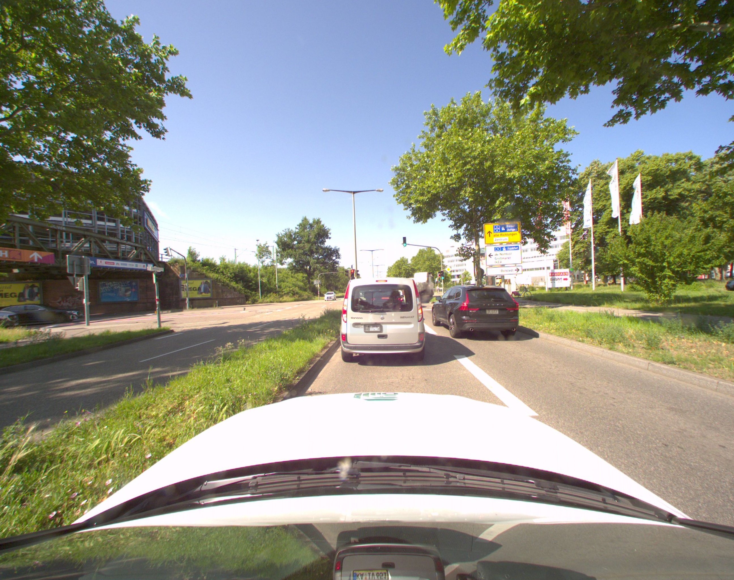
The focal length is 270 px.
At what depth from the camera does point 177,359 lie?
6957mm

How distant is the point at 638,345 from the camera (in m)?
6.03

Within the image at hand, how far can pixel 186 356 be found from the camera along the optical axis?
7280 mm

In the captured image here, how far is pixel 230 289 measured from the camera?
136 feet

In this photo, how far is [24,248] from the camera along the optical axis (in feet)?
78.7

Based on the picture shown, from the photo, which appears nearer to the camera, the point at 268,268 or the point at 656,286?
the point at 656,286

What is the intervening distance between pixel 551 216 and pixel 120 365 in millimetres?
19537

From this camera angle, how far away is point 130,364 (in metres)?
6.92

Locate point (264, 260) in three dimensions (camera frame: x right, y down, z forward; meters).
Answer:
(-22.10, -5.69, 56.22)

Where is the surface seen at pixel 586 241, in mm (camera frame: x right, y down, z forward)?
(37855, -8245, 48586)

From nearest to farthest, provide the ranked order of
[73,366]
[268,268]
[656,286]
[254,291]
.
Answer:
[73,366], [656,286], [254,291], [268,268]

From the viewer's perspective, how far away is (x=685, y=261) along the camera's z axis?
14.6m

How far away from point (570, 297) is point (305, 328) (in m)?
22.4

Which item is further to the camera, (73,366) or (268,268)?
(268,268)

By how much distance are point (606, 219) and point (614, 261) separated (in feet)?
118

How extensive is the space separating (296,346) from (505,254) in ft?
43.6

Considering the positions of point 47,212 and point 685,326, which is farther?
point 47,212

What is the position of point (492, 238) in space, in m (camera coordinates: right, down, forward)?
(6.72, -2.76, 15.40)

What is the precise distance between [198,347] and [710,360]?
11.9 metres

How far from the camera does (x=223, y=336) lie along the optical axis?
35.8 ft

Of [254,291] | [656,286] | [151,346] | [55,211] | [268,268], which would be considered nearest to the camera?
[151,346]

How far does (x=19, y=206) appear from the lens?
10.6 meters

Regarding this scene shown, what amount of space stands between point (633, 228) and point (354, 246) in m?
18.0
